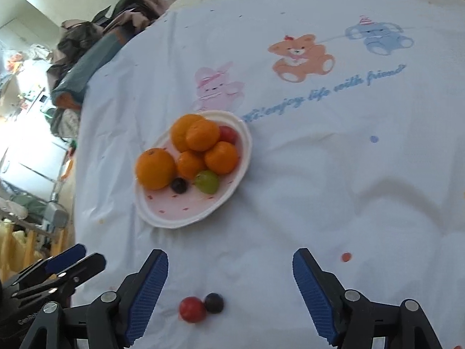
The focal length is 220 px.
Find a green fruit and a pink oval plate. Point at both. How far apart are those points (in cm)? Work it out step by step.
Green fruit: at (207, 181), depth ≈ 27.5 cm
Pink oval plate: at (181, 213), depth ≈ 29.3 cm
Difference across the image ≈ 5.6 cm
Depth difference = 29.3 - 27.5 = 1.8 cm
Straight-line distance = √(difference across the image² + depth difference²) = √(5.6² + 1.8²) = 5.9 cm
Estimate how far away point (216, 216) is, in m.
0.27
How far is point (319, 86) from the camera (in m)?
0.27
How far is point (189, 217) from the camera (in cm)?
27.1
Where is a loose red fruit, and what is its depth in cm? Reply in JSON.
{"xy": [192, 310], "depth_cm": 21.1}
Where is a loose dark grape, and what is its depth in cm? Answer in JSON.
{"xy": [214, 303], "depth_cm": 21.6}
